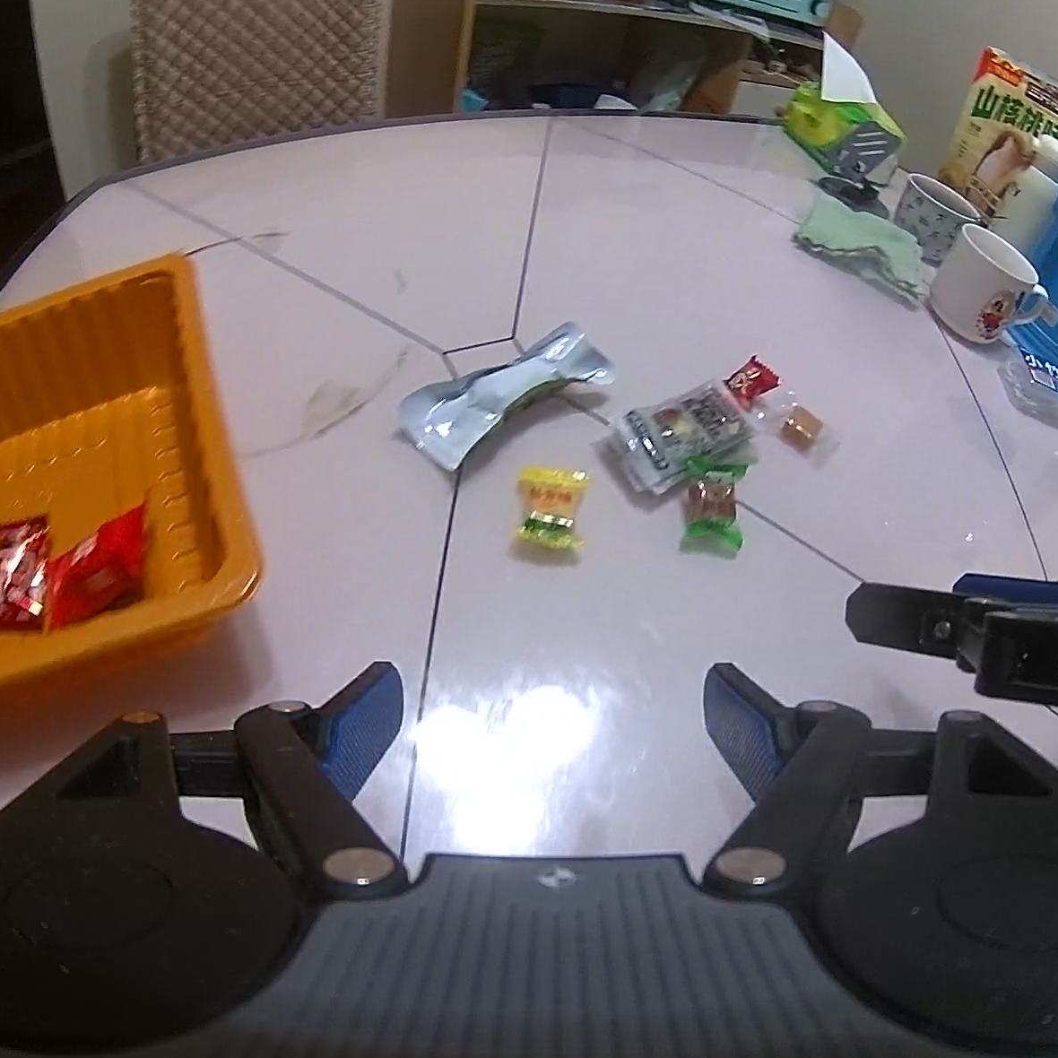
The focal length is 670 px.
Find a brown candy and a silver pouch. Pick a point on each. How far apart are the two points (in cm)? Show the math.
Brown candy: pixel (802, 425), depth ≈ 37.4 cm
Silver pouch: pixel (502, 394), depth ≈ 33.0 cm
Difference across the image ≈ 17.3 cm
Depth difference = 37.4 - 33.0 = 4.4 cm
Distance = sqrt(difference across the image^2 + depth difference^2) = sqrt(17.3^2 + 4.4^2) = 17.9 cm
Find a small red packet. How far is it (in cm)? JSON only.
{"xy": [750, 380], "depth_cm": 38.0}
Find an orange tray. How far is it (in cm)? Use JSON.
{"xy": [197, 411], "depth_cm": 23.8}
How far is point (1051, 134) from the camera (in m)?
0.515
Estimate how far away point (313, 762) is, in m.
0.083
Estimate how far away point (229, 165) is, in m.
0.482
